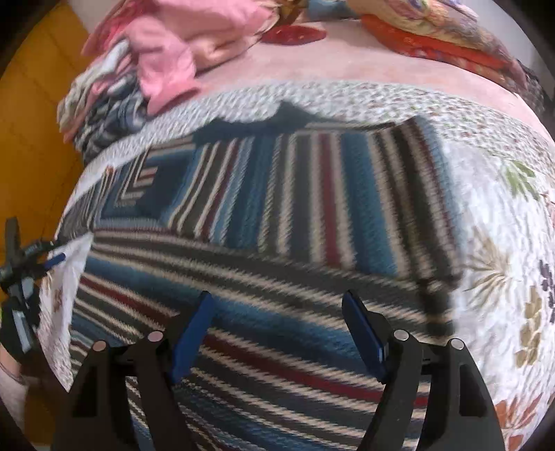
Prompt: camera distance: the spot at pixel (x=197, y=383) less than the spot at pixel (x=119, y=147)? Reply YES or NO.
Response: YES

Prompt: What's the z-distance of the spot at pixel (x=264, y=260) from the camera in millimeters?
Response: approximately 182 millimeters

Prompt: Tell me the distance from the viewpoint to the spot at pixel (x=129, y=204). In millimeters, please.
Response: approximately 278 millimeters

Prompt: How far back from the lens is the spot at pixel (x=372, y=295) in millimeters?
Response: approximately 145 millimeters

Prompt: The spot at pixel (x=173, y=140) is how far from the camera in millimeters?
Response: approximately 314 millimeters

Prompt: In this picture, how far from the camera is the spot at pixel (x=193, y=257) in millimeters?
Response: approximately 200 millimeters

